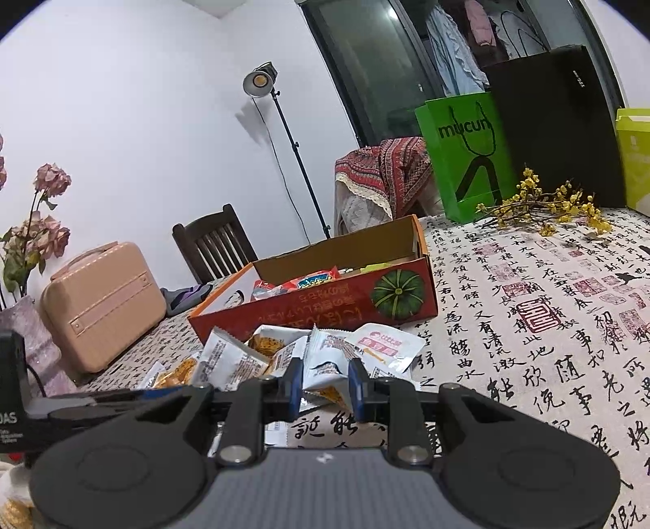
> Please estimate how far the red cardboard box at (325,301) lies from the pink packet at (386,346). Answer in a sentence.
The Euclidean distance from the red cardboard box at (325,301) to the pink packet at (386,346) measures 98 mm.
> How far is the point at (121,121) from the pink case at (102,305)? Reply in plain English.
Straight-line distance, the point at (121,121) to the pink case at (102,305): 787 mm.
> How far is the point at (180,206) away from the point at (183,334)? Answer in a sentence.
The segment joining the point at (180,206) and the point at (183,334) has a length of 737 mm.
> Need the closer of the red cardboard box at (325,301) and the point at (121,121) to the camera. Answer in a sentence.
Of the two, the red cardboard box at (325,301) and the point at (121,121), the one nearest the camera is the red cardboard box at (325,301).
